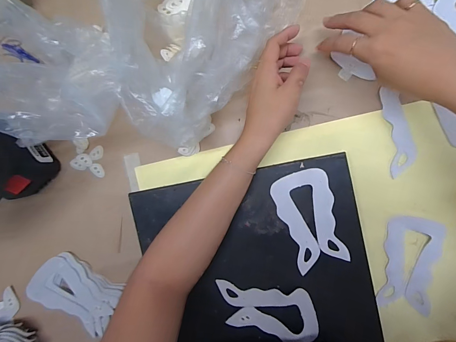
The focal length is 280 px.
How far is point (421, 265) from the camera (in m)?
0.364
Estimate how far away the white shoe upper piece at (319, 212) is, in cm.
36.1
